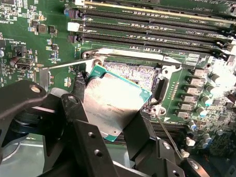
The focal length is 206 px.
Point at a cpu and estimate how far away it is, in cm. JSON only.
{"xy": [108, 98], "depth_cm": 14.0}
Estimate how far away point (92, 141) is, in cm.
8.5
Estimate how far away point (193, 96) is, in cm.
22.5
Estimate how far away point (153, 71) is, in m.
0.213
